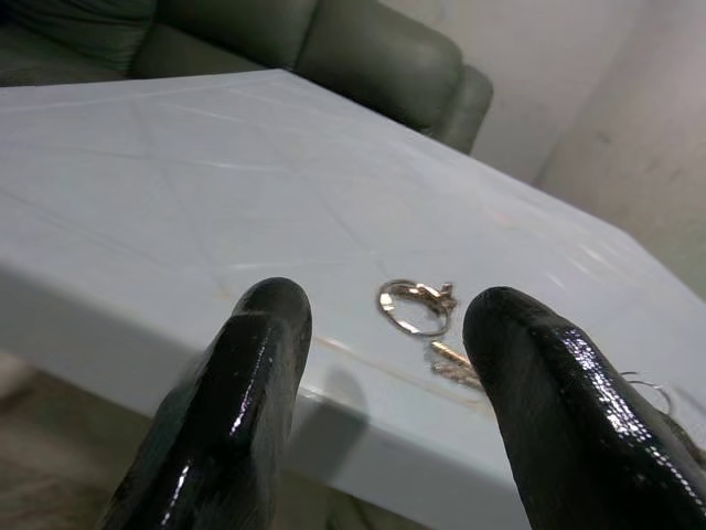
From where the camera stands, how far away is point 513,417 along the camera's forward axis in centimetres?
8.2

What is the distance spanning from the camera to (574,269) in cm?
48.7

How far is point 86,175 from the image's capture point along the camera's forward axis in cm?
22.6

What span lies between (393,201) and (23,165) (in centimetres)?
28.4

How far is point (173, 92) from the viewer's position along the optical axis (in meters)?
0.42

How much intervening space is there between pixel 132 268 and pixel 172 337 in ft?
0.12

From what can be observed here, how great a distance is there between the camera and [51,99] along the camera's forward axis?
28.2cm

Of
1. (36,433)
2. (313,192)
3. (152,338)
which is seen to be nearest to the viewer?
(152,338)

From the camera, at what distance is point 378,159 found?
21.08 inches

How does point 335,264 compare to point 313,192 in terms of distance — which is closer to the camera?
point 335,264

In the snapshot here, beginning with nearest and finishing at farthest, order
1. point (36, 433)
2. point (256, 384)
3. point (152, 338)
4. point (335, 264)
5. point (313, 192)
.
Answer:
point (256, 384)
point (152, 338)
point (335, 264)
point (313, 192)
point (36, 433)

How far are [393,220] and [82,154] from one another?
22.3 cm

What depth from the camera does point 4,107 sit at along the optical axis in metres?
0.25

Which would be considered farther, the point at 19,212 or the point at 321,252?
the point at 321,252

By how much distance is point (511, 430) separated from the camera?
0.08 metres

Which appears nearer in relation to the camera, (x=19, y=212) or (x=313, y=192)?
(x=19, y=212)

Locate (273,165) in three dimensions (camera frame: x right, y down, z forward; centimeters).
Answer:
(-6.9, -8.1, 36.2)

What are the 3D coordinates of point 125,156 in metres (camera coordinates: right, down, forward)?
(-0.138, -0.065, 0.263)

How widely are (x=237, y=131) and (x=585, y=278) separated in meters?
0.38

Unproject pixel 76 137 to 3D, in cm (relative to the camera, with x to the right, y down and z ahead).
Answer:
(-16.2, -7.4, 25.6)

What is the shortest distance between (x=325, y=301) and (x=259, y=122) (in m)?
0.30

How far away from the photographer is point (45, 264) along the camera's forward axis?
0.16m

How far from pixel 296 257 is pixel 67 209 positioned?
109 mm
